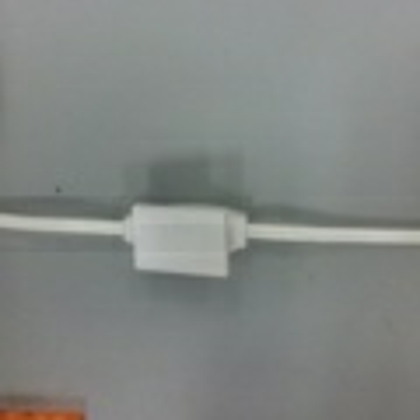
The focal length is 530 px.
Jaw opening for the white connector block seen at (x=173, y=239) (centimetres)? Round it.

3

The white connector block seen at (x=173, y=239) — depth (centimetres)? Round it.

24

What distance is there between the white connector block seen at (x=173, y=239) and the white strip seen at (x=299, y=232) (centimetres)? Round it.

6

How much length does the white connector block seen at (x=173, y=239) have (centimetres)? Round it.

5

